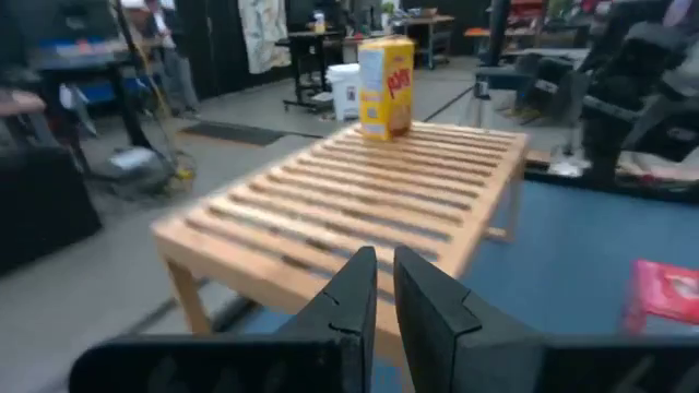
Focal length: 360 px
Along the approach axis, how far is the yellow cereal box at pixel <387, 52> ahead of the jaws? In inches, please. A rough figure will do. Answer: 15 inches ahead.
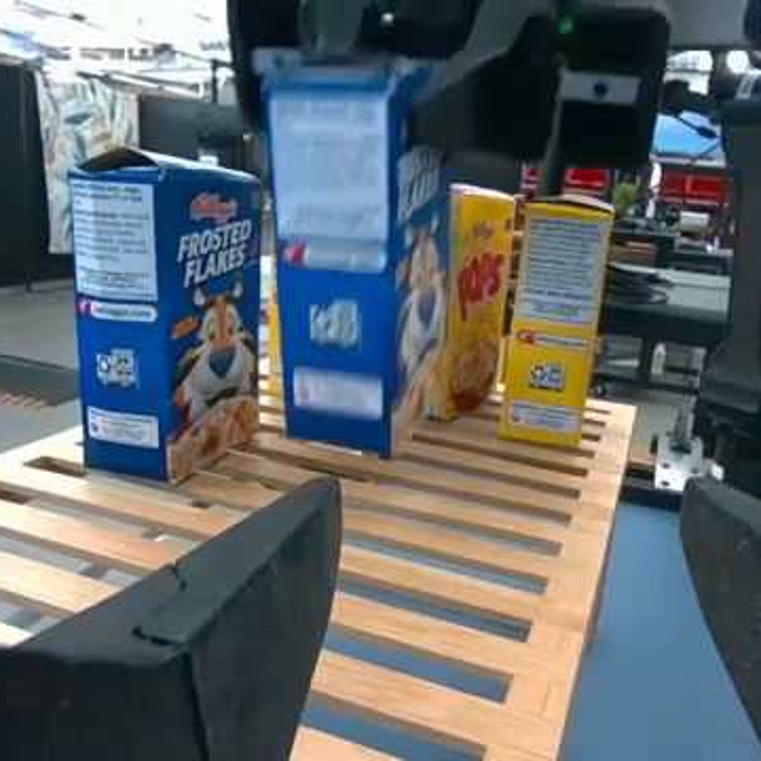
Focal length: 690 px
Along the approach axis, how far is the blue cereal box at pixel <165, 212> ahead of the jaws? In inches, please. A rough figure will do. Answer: 6 inches ahead.
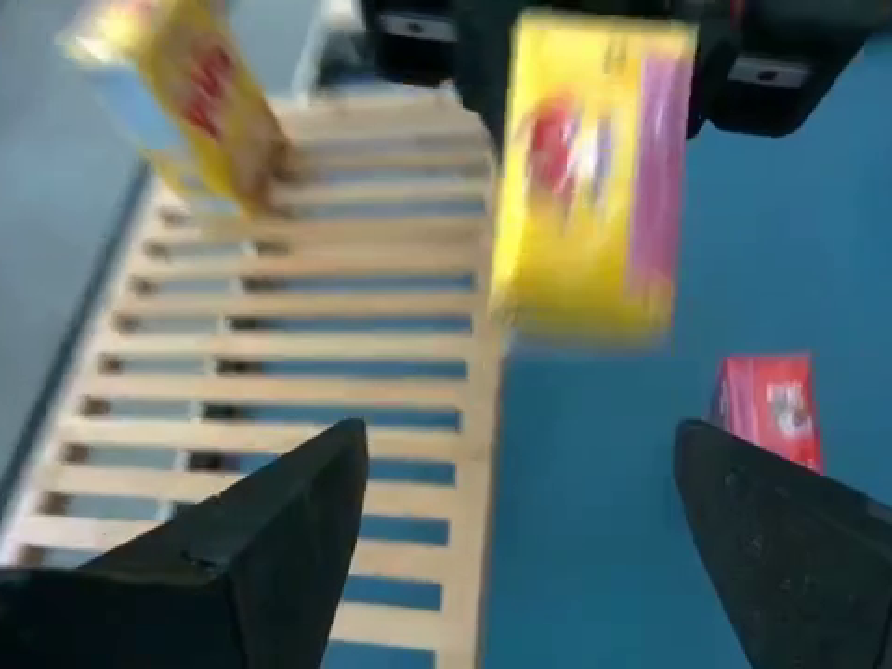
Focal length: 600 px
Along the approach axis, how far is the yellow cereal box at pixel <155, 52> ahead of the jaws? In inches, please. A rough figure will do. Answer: 9 inches ahead.
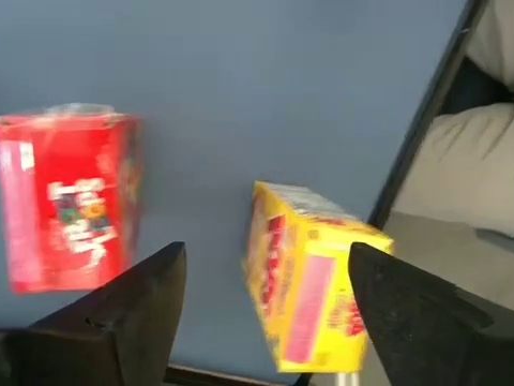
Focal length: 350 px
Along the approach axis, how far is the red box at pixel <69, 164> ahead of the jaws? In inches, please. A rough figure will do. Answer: 1 inch ahead.
